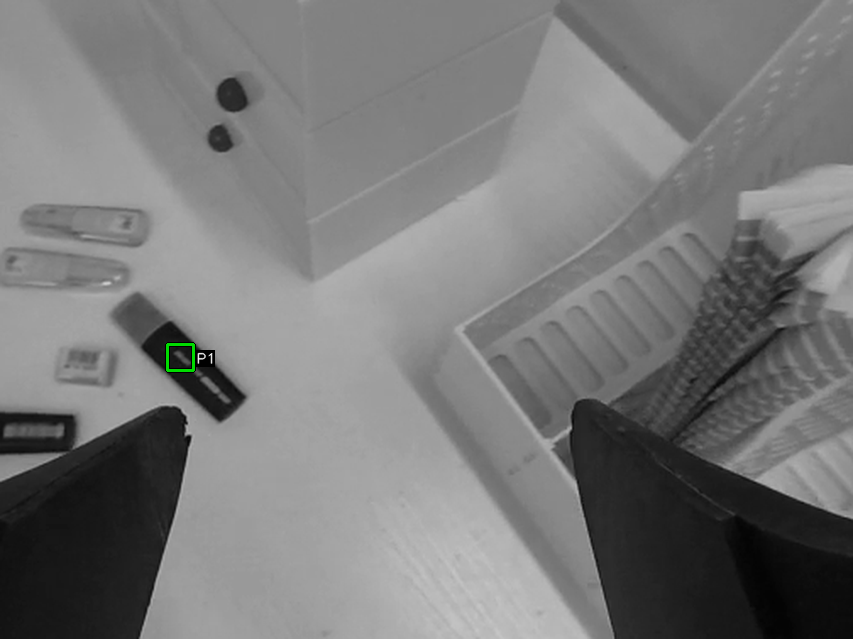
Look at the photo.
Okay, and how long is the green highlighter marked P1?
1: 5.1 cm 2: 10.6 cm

2

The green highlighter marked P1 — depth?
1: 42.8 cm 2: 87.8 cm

1

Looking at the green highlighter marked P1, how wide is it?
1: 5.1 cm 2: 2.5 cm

2

